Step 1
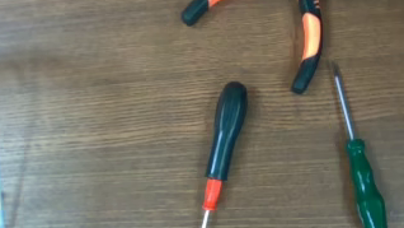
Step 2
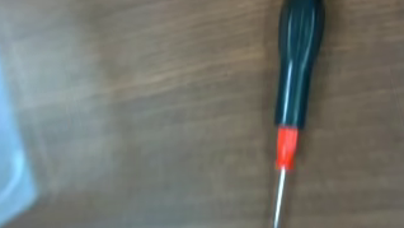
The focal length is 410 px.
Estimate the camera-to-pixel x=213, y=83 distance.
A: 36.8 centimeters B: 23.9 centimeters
B

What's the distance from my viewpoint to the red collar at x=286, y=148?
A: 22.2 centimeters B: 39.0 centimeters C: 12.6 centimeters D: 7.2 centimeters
A

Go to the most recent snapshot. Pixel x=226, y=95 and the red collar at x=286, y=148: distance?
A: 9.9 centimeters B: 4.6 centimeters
B

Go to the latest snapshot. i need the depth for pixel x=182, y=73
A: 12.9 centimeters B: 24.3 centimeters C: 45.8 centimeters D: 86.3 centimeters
B

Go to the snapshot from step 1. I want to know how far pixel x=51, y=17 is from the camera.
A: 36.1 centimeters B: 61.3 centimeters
A

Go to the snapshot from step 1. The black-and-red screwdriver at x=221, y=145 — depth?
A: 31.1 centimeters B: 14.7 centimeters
A

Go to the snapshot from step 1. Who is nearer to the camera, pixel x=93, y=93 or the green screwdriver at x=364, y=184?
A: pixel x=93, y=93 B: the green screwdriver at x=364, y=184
B

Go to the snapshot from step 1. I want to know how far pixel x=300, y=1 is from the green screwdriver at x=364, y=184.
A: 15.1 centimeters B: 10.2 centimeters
A

